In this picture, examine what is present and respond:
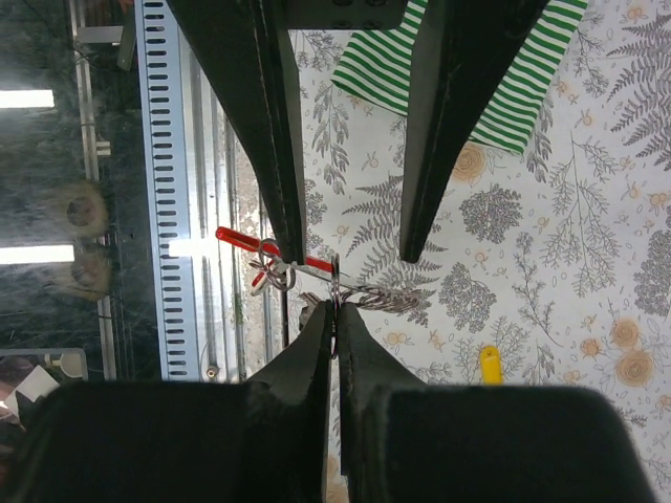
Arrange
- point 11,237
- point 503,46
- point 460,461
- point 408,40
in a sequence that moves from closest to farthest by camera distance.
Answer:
1. point 460,461
2. point 503,46
3. point 408,40
4. point 11,237

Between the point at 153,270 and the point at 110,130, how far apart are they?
144mm

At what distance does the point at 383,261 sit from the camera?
416mm

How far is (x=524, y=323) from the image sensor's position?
0.426 m

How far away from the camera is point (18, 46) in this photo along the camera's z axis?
1.273 ft

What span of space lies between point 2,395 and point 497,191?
559 mm

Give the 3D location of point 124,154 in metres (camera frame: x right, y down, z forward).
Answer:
(-0.212, -0.100, 0.401)

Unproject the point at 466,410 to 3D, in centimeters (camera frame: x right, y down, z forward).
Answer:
(1.0, 1.2, 3.3)

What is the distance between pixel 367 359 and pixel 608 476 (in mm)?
62

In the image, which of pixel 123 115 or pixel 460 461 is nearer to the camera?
pixel 460 461

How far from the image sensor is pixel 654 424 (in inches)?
17.36

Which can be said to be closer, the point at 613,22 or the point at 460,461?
the point at 460,461

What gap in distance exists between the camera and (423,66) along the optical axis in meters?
0.105

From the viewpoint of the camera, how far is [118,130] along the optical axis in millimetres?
398

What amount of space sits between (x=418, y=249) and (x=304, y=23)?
3.26 inches

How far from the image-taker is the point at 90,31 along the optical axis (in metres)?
0.387

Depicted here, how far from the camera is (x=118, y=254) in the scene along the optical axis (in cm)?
41.3
